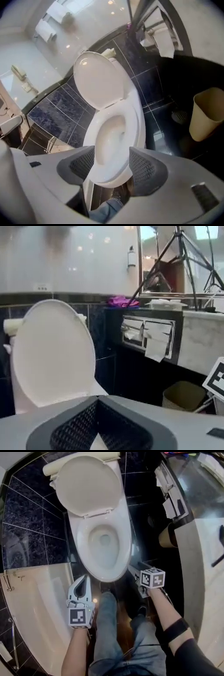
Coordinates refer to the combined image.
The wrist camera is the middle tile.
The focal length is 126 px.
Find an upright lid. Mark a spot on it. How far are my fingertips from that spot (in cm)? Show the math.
Where the fingertips would meet: at (103, 390), depth ≈ 11.0 cm
Upright lid: at (50, 355), depth ≈ 51.0 cm
Ahead = object depth - fingertip depth = 51.0 - 11.0 = 40.0 cm
Right of the fingertips ≈ -19.5 cm
Down from the fingertips ≈ 4.2 cm
Total distance = sqrt(ahead^2 + right^2 + down^2) = sqrt(40.0^2 + (-19.5)^2 + 4.2^2) = 44.7 cm
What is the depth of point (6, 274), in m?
0.545
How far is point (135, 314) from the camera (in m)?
0.637
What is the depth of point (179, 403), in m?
0.739
